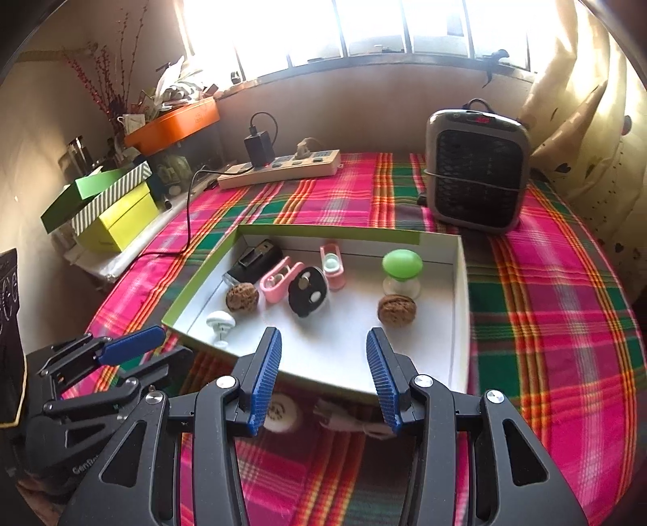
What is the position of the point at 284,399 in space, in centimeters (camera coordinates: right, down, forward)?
(-2.4, 8.3, 14.4)

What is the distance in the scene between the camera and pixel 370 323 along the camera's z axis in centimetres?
19.3

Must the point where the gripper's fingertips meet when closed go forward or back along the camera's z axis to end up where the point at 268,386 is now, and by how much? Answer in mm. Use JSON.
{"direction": "back", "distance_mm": 41}

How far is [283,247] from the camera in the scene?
10.88 inches

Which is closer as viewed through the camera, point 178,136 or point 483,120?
point 483,120

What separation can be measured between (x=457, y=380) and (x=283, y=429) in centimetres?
11.2

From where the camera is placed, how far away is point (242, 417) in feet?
0.22

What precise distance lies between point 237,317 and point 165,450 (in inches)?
6.97

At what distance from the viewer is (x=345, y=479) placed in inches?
4.51

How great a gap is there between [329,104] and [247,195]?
28.8 centimetres

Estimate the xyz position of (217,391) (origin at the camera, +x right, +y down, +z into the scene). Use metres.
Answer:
(-0.035, 0.041, 0.072)

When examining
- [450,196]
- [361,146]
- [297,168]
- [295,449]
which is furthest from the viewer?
[361,146]

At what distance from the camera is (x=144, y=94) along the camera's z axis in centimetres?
37.7

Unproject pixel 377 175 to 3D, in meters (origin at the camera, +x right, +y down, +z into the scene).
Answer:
(0.095, -0.161, 0.390)

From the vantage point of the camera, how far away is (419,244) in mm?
216

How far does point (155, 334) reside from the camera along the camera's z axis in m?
0.15

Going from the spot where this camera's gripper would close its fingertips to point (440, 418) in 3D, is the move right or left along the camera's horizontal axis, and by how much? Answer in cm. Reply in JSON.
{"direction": "right", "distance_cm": 3.4}

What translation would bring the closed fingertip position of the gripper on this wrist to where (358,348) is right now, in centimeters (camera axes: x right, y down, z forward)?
(2.6, 2.2, 5.1)

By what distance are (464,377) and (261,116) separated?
664 mm

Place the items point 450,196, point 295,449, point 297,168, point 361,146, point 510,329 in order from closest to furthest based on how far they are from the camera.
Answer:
1. point 295,449
2. point 510,329
3. point 450,196
4. point 297,168
5. point 361,146

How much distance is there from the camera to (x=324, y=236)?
24.7 centimetres

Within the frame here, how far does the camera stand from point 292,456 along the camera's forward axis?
5.14 inches

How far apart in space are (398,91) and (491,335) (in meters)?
0.49

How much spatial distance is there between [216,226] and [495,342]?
389mm

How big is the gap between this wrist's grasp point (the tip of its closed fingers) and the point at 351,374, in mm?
56

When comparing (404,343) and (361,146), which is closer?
(404,343)

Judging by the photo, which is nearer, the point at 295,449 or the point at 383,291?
the point at 295,449
